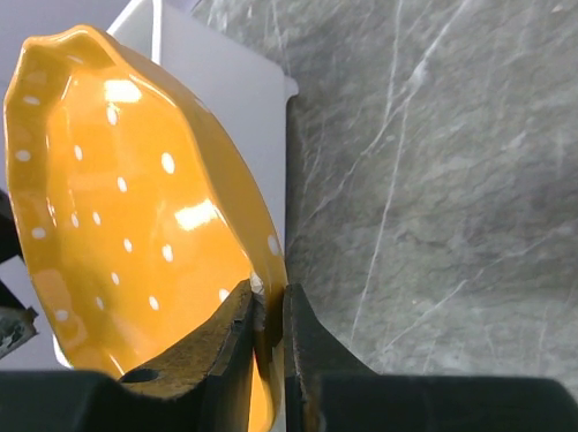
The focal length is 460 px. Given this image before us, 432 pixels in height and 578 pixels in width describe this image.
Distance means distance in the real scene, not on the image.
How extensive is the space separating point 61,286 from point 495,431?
0.272 meters

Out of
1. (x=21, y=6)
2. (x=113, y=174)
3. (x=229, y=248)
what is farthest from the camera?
(x=21, y=6)

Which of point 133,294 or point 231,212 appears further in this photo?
point 133,294

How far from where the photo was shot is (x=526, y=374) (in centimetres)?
27.9

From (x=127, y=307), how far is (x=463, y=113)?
0.265 m

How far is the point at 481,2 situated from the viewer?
1.089 ft

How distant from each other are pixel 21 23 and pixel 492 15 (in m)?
0.726

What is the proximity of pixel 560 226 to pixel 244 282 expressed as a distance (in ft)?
0.738

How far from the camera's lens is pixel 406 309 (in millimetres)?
353

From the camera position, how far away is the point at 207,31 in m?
0.397

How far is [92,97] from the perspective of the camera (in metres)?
0.200

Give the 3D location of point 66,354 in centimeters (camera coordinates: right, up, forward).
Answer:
(-12.6, -7.8, 25.1)

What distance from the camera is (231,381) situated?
0.069 metres

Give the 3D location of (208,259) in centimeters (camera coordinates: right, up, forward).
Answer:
(-3.1, -1.7, 17.4)

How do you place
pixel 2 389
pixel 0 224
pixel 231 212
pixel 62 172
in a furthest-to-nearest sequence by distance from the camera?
pixel 0 224 > pixel 62 172 > pixel 231 212 > pixel 2 389

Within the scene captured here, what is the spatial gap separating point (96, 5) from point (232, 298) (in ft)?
2.434

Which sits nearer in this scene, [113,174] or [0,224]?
[113,174]

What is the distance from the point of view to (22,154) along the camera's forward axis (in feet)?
0.761

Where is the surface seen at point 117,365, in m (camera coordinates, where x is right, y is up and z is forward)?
(-0.096, -0.084, 0.249)

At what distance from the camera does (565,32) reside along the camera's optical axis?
28.6 centimetres

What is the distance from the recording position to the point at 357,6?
43.2cm

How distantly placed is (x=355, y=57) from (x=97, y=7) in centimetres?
49.8

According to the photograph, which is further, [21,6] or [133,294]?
[21,6]
